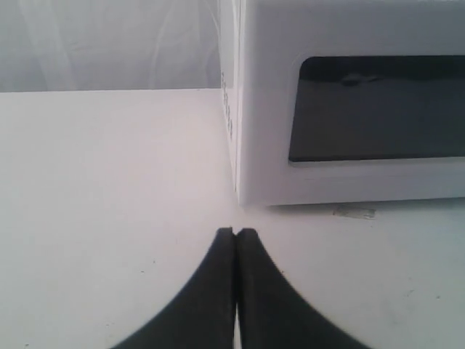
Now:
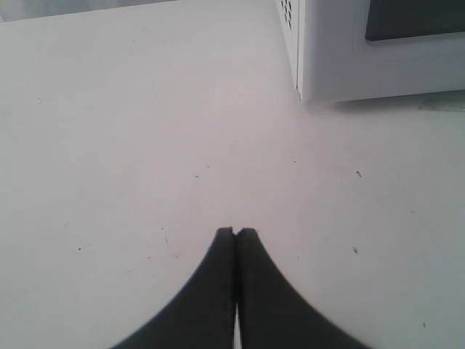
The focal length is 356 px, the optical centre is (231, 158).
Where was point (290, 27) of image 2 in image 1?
[231, 140]
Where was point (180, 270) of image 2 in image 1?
out of view
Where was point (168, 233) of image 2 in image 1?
[111, 333]
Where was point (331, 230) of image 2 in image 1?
hidden
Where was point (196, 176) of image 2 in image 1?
[141, 272]
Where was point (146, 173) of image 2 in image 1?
[93, 268]
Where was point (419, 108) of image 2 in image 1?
[333, 213]
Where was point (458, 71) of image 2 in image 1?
[359, 189]
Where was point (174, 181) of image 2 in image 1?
[119, 277]
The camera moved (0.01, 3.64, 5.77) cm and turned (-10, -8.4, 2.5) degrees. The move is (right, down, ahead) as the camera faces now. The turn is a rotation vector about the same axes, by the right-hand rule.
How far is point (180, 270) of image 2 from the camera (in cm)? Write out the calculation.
Same point in image 1: out of view, so can't triangulate
Depth: about 26.1 cm
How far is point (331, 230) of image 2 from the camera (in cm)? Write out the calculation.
Same point in image 1: hidden, so can't triangulate
Depth: about 27.3 cm
